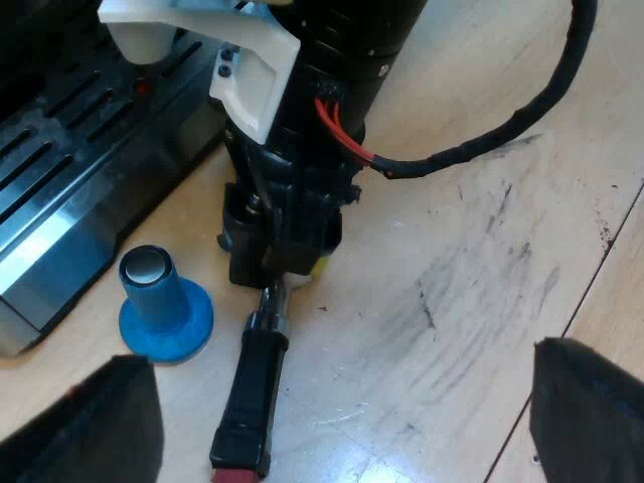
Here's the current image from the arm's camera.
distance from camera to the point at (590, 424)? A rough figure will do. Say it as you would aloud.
ten centimetres

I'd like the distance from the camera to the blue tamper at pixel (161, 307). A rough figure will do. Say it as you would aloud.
thirty centimetres

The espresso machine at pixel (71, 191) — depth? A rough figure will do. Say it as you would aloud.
thirty-two centimetres

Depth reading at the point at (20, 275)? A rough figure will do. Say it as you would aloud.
thirty centimetres

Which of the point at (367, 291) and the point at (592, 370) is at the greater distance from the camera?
the point at (367, 291)

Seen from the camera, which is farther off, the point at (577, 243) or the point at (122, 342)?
the point at (577, 243)

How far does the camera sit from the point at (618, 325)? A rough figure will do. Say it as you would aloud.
thirty-seven centimetres

